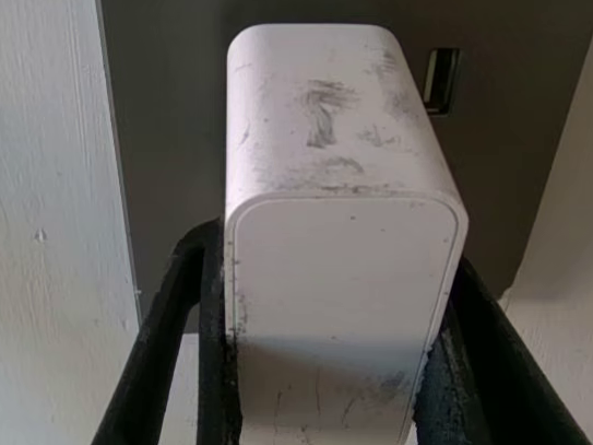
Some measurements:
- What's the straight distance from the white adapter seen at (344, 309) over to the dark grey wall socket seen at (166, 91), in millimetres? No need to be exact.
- approx 56 millimetres
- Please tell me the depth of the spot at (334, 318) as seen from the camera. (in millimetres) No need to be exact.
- Roughly 98 millimetres.
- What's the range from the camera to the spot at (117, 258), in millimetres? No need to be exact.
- 160 millimetres.
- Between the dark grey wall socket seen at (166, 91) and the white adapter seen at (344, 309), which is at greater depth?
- My answer is the dark grey wall socket.
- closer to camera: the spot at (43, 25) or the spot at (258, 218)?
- The spot at (258, 218) is closer to the camera.
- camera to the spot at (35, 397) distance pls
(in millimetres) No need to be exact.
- Looks like 182 millimetres.
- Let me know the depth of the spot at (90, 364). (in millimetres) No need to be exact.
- The spot at (90, 364) sits about 177 millimetres away.
